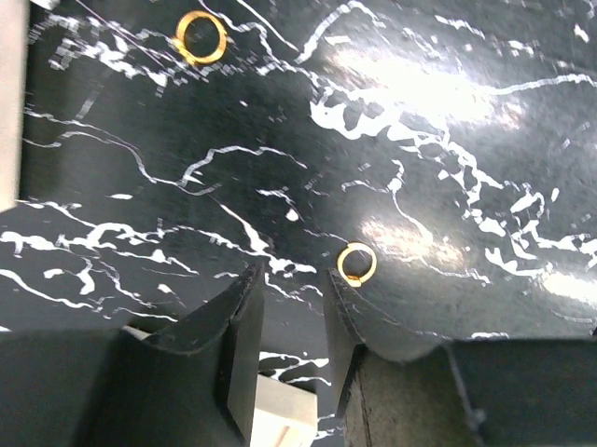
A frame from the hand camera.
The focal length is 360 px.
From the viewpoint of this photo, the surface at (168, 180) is 198 millimeters away.
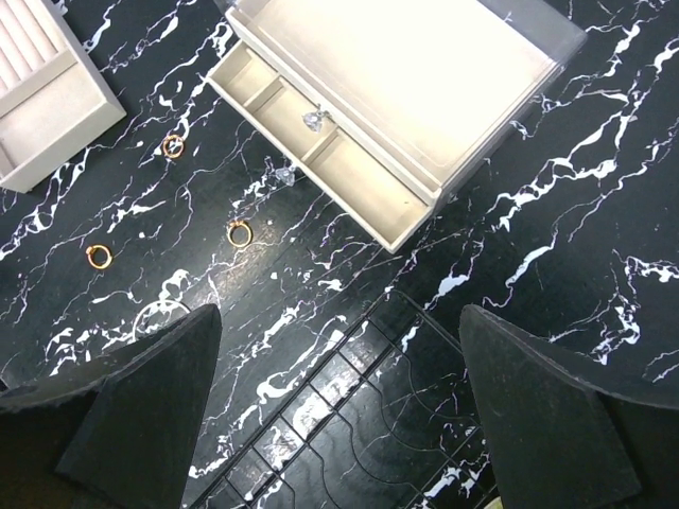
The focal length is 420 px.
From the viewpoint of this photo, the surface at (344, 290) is 366 millimeters away.
